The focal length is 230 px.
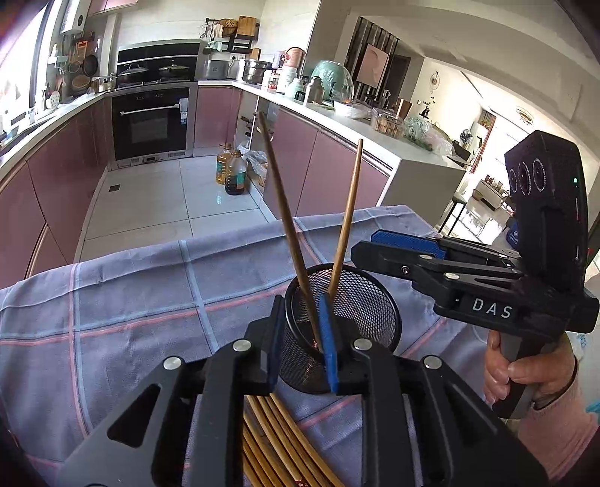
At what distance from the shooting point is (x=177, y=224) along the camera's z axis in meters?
1.310

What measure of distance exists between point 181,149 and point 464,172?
7.442 ft

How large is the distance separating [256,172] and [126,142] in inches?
53.13

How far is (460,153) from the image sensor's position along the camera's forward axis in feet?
6.505

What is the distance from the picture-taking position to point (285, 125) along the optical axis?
1.087 metres

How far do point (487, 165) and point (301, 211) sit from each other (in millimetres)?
5825

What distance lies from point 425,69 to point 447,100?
0.962m

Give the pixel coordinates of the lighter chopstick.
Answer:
(346, 217)

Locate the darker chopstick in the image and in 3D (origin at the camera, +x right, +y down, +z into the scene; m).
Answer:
(288, 224), at (-0.009, -0.011, 0.149)

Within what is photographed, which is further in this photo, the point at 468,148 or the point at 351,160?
the point at 468,148

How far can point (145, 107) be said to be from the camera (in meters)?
1.399

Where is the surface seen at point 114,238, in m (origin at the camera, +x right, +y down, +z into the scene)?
(-1.152, -0.022, 1.076)

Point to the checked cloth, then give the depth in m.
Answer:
(131, 299), 0.196 m

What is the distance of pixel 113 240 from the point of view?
106.4 cm

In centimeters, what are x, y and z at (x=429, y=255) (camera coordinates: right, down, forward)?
(7.4, 0.8, 12.0)

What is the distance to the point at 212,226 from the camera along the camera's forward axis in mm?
1372

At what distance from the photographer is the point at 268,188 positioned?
55.56 inches

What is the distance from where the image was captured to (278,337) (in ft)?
0.290

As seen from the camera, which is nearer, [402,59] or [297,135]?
[297,135]

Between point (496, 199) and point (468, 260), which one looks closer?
point (468, 260)
